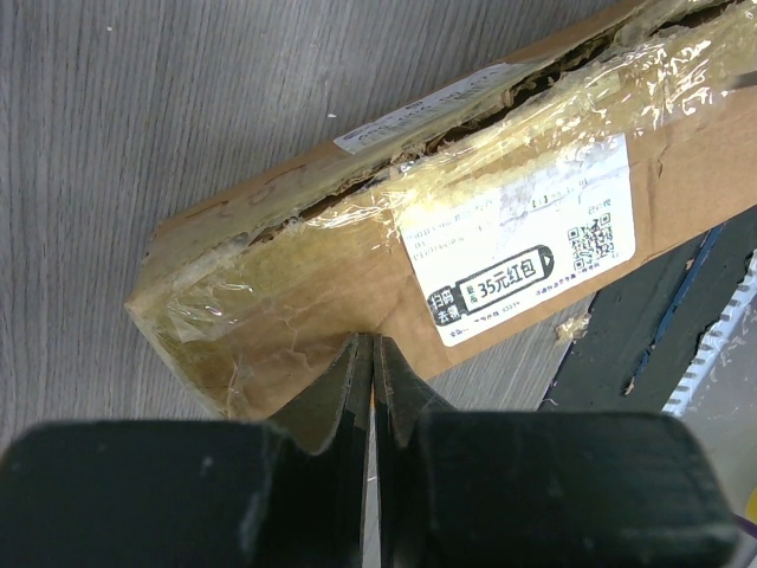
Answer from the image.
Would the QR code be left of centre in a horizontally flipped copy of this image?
yes
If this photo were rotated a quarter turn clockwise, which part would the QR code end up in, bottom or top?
bottom
